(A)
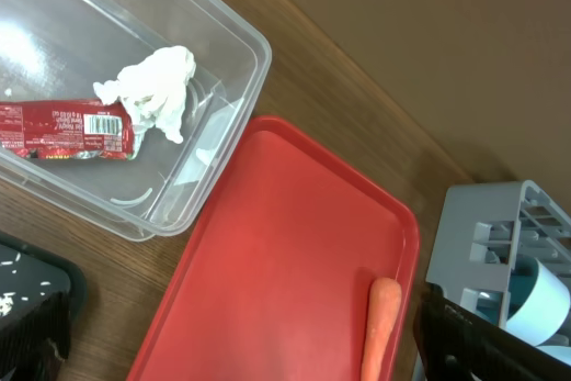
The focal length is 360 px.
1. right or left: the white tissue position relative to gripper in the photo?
left
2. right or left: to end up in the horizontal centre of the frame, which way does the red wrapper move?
right
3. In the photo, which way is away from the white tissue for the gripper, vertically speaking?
down
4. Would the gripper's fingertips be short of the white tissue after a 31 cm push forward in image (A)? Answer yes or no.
No
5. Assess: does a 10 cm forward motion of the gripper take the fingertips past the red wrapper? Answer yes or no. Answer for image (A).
No
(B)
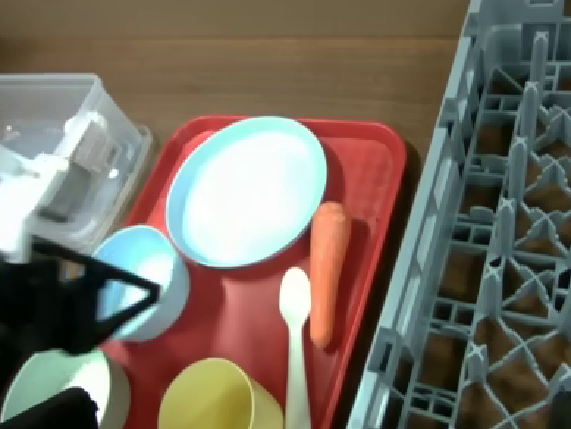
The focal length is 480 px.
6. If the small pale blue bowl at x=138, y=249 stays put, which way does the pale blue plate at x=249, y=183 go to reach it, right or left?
left
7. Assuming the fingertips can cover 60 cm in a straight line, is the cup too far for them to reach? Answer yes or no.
No
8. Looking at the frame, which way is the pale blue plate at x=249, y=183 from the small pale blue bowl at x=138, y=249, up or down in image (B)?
up
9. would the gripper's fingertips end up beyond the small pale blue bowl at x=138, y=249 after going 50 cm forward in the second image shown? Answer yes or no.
Yes
